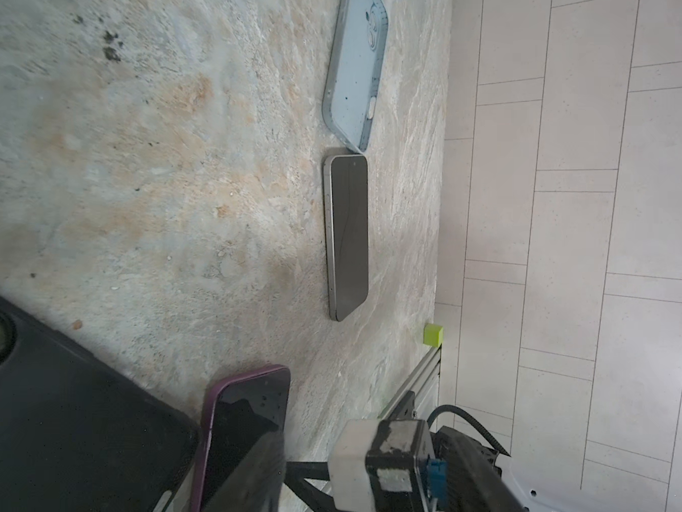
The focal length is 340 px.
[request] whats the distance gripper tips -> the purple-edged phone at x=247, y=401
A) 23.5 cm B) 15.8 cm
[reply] B) 15.8 cm
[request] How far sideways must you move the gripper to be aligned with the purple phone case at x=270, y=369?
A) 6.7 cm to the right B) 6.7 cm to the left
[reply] B) 6.7 cm to the left
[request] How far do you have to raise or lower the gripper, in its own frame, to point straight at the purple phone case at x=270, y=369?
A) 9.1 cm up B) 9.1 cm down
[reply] B) 9.1 cm down
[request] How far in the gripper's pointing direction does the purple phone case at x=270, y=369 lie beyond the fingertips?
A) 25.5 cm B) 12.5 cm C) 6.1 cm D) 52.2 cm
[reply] B) 12.5 cm
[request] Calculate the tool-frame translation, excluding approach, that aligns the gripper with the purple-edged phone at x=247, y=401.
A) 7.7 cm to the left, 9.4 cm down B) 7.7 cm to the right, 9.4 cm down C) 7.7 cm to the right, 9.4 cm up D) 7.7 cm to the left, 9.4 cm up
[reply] A) 7.7 cm to the left, 9.4 cm down
